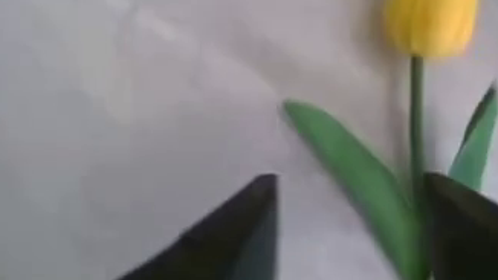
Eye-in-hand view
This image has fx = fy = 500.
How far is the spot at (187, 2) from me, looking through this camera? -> ~7.9 inches
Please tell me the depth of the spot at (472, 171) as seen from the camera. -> ~8.3 inches
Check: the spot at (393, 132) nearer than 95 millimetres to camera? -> no
